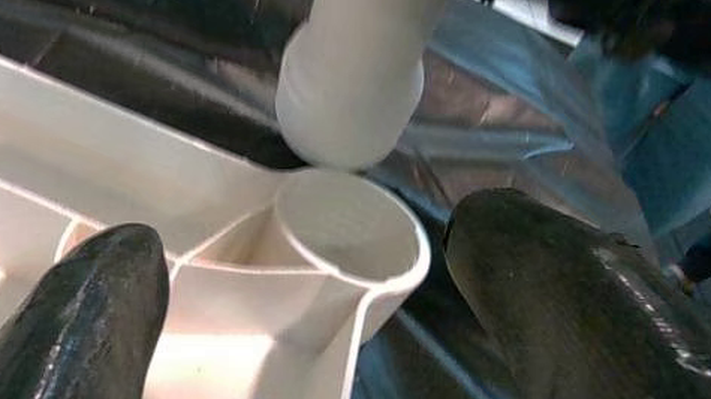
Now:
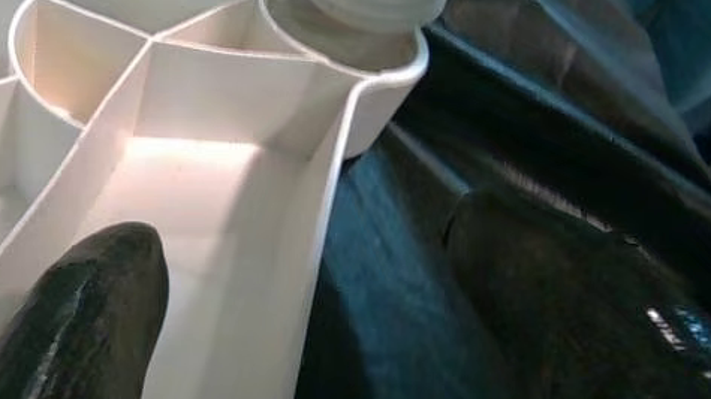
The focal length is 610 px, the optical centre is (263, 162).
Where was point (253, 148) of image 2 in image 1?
[268, 342]
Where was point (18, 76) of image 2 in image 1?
hidden
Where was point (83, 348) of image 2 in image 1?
on the gripper
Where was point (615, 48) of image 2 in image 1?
[603, 213]
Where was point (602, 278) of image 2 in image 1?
on the gripper
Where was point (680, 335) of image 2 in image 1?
on the gripper
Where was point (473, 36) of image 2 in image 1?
hidden
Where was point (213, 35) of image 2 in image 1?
[234, 241]
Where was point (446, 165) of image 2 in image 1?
[446, 351]
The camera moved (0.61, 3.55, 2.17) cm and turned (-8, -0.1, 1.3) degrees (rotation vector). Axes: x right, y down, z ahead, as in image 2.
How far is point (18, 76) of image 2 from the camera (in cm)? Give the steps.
Same point in image 1: hidden, so can't triangulate
Estimated depth ≈ 13.3 cm
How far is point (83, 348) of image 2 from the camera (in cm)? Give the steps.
Same point in image 1: it moves with the camera, so can't triangulate
Estimated depth ≈ 6.6 cm
